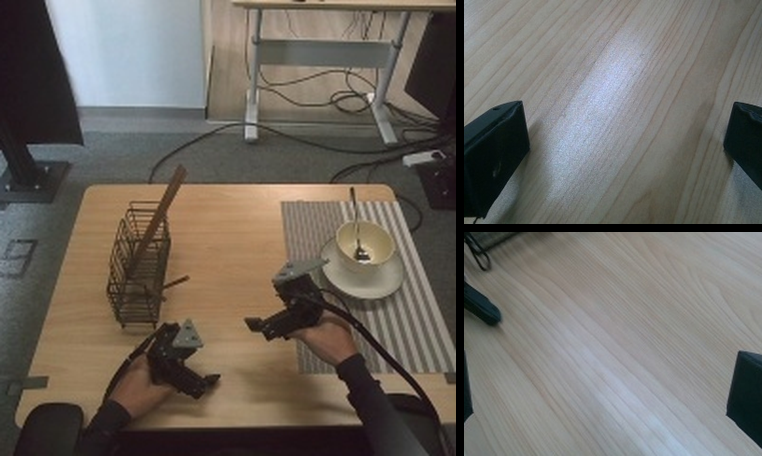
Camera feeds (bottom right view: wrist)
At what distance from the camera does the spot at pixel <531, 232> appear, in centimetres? 29.0 cm
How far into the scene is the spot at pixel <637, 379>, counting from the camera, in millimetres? 201 mm
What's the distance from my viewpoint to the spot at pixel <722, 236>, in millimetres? 281 mm
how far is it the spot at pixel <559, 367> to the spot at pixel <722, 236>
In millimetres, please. 210 mm
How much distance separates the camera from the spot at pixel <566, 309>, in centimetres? 23.4 cm
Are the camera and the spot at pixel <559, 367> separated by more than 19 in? no
